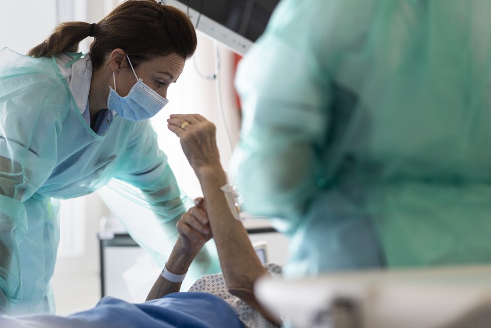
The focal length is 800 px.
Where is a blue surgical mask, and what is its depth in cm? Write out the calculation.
Pixel: (136, 101)
Opposite edges: (108, 97), (166, 104)
Span in pixels = √((166 - 108)² + (104 - 97)²) = 58 px
True span ≈ 13.0 cm
Distance from the camera = focal length × true span / span in pixels = 800 × 13.0 / 58 = 179.3 cm
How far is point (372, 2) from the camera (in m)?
1.061
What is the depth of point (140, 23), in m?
1.721
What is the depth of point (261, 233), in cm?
243.1
